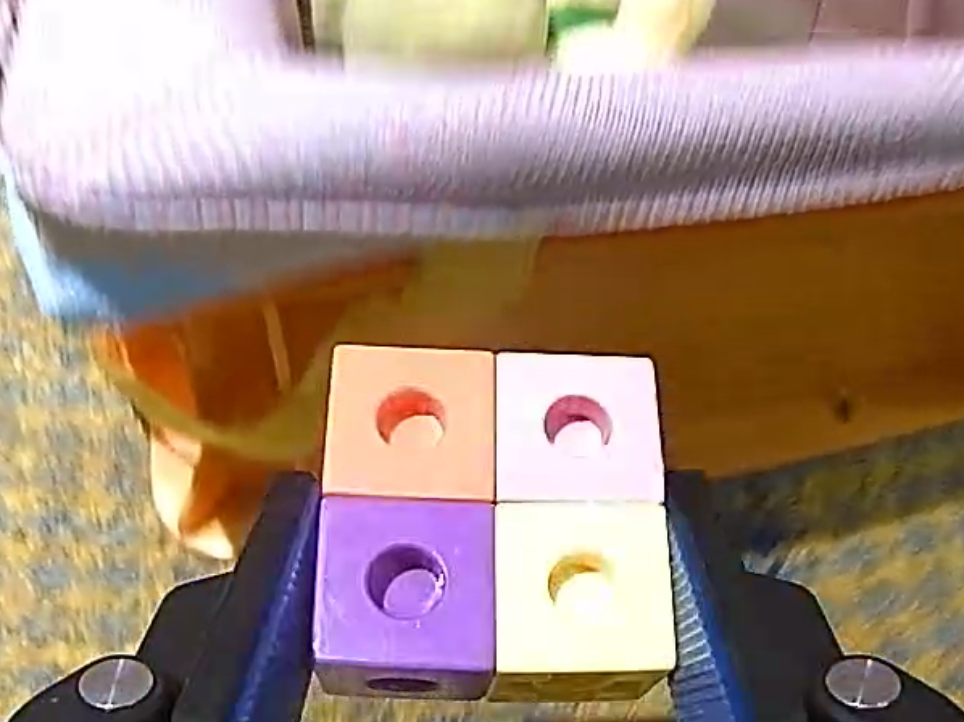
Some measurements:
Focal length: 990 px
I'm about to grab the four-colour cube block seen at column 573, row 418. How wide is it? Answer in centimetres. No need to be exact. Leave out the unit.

2

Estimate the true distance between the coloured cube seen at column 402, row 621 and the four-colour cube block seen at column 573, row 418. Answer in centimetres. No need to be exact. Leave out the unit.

3

